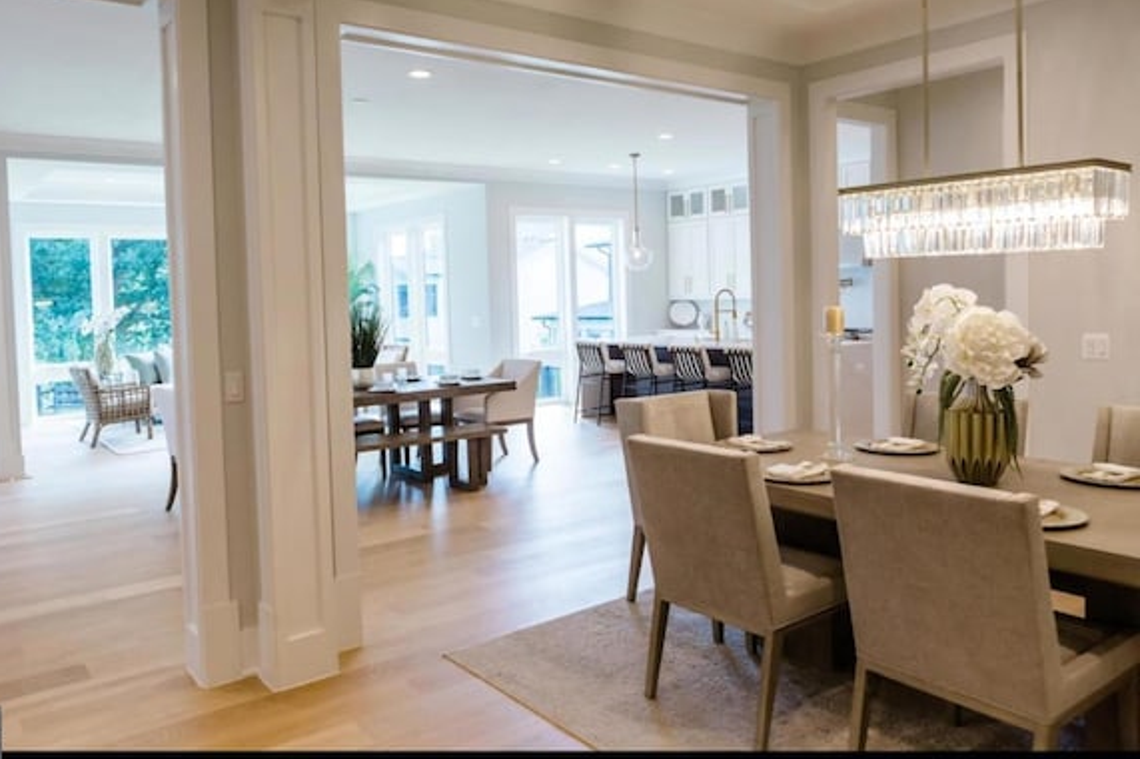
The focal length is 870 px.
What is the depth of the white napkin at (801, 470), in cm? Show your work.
Endpoints: (765, 473), (829, 470)
Real span ≈ 21.0 cm
Apparent span = √((829 - 765)² + (473 - 470)²) = 64 px
Depth = focal length × real span / apparent span = 870 × 21.0 / 64 = 285.5 cm
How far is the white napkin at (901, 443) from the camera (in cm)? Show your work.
Endpoints: (877, 443), (931, 444)
Real span ≈ 20.3 cm
Apparent span = √((931 - 877)² + (444 - 443)²) = 54 px
Depth = focal length × real span / apparent span = 870 × 20.3 / 54 = 327.1 cm
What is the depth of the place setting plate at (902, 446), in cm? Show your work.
Endpoints: (854, 446), (938, 446)
Real span ≈ 31.2 cm
Apparent span = 938 - 854 = 84 px
Depth = focal length × real span / apparent span = 870 × 31.2 / 84 = 323.1 cm
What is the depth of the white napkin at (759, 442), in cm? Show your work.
Endpoints: (729, 438), (790, 449)
Real span ≈ 24.2 cm
Apparent span = √((790 - 729)² + (449 - 438)²) = 62 px
Depth = focal length × real span / apparent span = 870 × 24.2 / 62 = 339.6 cm
